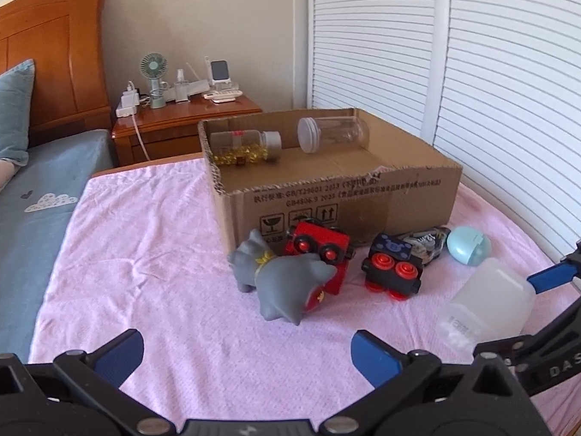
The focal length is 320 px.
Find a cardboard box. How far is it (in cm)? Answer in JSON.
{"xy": [392, 184], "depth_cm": 25.9}
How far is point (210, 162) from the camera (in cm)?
28.9
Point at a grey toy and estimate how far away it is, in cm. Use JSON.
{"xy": [290, 283], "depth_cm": 21.7}
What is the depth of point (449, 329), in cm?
17.4
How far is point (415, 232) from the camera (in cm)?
30.2
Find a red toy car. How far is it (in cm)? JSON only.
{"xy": [309, 236], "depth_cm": 23.7}
